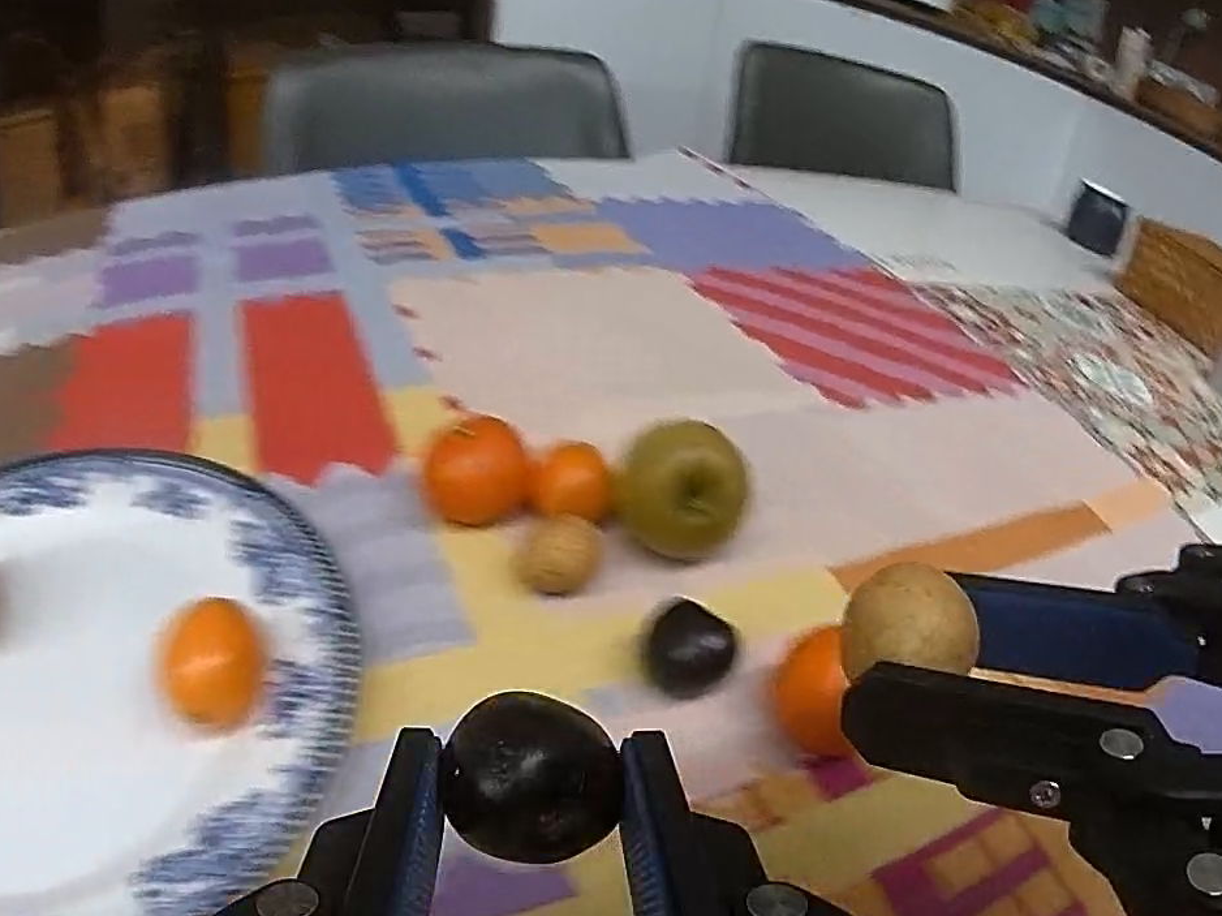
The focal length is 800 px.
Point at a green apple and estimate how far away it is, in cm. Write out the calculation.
Pixel: (684, 490)
Edge pixels: (649, 554), (713, 426)
Span in the image = √((713 - 649)² + (554 - 426)²) = 143 px
Physical span ≈ 5.0 cm
Depth = focal length · physical span / span in the image = 800 · 5.0 / 143 = 28.0 cm
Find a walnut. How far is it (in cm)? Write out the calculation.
Pixel: (560, 555)
Edge pixels: (515, 556), (601, 556)
Span in the image = 601 - 515 = 86 px
Physical span ≈ 2.8 cm
Depth = focal length · physical span / span in the image = 800 · 2.8 / 86 = 26.0 cm
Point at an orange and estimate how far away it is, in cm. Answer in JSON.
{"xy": [810, 696], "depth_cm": 21.8}
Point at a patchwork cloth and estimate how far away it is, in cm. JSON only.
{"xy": [606, 344], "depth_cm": 41.2}
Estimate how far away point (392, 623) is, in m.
0.255
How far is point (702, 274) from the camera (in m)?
0.507
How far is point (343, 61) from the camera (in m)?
0.631
